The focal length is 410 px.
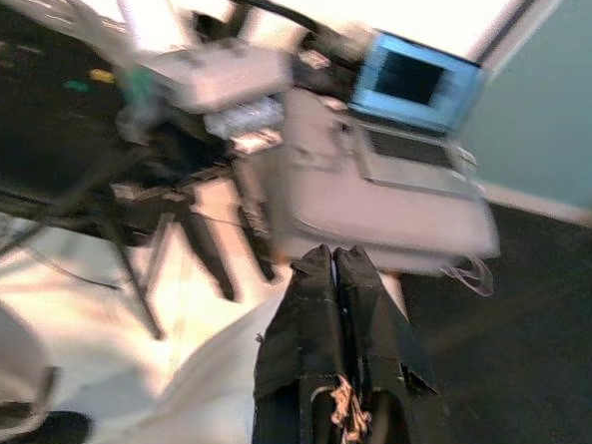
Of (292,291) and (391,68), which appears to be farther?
(391,68)

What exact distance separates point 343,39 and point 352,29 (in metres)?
0.04

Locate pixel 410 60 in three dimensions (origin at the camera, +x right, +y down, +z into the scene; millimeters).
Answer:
(269, -380, 942)

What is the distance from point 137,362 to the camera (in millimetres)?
871

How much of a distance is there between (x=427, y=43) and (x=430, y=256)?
0.55m

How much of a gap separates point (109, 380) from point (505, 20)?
1.23 m

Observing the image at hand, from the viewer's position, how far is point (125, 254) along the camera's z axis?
0.71 m

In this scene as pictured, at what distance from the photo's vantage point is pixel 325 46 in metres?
0.97

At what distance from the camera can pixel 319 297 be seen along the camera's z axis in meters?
0.08

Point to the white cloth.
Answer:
(222, 399)

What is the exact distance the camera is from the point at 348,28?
0.98 m

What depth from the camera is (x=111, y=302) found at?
91.4 centimetres

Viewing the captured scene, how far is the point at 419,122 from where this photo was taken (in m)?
1.05

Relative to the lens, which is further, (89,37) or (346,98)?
(346,98)

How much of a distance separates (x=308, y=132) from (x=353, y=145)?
11.0 cm

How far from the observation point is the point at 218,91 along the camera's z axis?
0.614 ft

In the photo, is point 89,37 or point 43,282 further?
point 43,282

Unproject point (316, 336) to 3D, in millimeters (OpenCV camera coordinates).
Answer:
(4, 20, 71)
